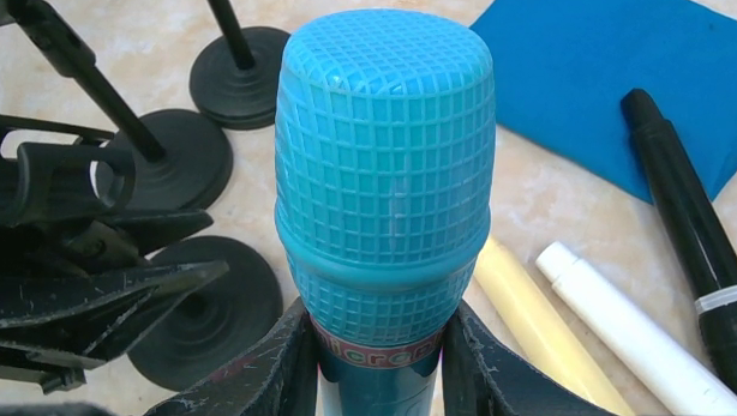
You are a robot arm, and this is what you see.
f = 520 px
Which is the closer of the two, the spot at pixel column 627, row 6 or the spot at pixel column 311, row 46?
The spot at pixel column 311, row 46
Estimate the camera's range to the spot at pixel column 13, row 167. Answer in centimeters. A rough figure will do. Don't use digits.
Twenty-one centimetres
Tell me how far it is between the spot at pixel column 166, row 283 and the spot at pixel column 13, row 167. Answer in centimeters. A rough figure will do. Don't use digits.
Eight centimetres
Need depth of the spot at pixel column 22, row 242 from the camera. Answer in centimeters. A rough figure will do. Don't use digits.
Twenty-four centimetres
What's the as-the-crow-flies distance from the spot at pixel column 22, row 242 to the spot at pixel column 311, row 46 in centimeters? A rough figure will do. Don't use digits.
Twenty-two centimetres
